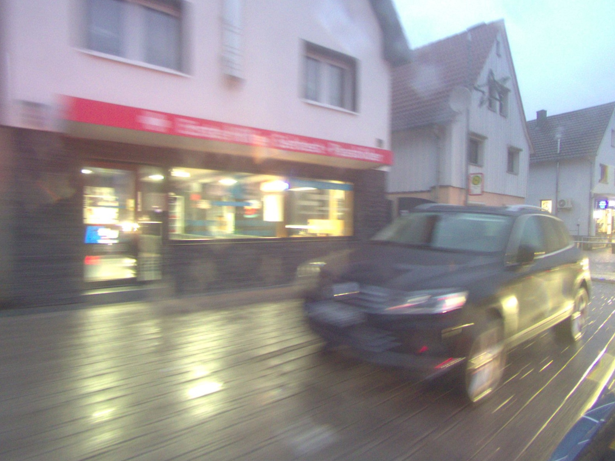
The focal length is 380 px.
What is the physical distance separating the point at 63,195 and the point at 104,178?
829 millimetres

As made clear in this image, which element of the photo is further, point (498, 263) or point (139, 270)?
point (139, 270)

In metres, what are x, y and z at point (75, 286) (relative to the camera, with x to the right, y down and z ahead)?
(-3.68, 0.85, 5.89)

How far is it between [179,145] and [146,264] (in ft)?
7.28

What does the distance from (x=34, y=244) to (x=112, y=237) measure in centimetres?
123

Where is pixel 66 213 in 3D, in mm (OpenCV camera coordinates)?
(-3770, -252, 5805)

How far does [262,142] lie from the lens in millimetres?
6782

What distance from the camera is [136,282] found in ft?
22.4

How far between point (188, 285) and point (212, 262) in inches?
23.3

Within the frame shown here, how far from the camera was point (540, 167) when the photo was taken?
3089 centimetres

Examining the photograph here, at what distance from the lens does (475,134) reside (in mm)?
15335

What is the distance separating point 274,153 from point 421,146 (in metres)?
9.12

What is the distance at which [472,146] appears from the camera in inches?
613

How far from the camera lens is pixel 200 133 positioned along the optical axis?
6073 millimetres

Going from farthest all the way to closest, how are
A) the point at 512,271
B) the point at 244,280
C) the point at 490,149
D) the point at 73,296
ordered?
the point at 490,149, the point at 244,280, the point at 73,296, the point at 512,271

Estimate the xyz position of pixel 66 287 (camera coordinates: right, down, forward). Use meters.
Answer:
(-3.76, 0.85, 5.79)

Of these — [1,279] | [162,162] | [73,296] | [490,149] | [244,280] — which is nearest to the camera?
[1,279]

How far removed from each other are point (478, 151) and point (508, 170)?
101 inches

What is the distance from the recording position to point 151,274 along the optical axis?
277 inches

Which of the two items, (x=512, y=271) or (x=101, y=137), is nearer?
(x=512, y=271)

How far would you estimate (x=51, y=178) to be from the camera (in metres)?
5.65

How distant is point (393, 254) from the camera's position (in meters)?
3.76
